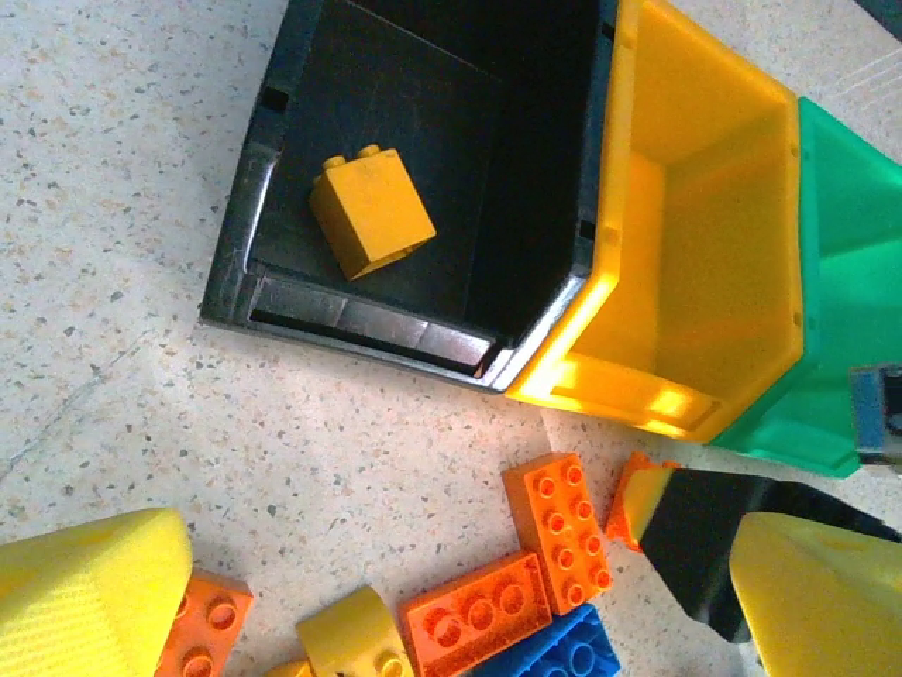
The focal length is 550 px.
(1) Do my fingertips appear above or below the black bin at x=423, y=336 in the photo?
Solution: below
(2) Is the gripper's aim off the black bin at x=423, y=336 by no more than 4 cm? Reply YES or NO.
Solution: YES
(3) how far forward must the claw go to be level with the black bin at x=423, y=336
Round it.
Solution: about 12 cm
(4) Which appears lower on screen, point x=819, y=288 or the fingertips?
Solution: the fingertips
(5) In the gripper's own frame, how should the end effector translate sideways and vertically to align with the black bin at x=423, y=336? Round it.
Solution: left 1 cm; down 2 cm
